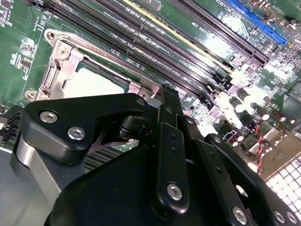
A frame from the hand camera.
depth of the spot at pixel (61, 34)
[m] Answer in a sentence.
Along the camera's viewing axis, the spot at pixel (61, 34) is 0.137 m out.
Could you estimate how far the cpu seen at (96, 82) is from the camera? [m] Answer in a sentence.
The cpu seen at (96, 82) has a depth from the camera of 0.149 m.
is the spot at pixel (153, 122) further away than 0.068 m from cam
yes
Does the gap between the lens and the spot at pixel (138, 85) exceed 0.2 m?
no
Looking at this photo, what's the depth of the spot at pixel (80, 43)? [m] Answer in a sentence.
Relative to the camera, the spot at pixel (80, 43) sits at a depth of 0.140 m.
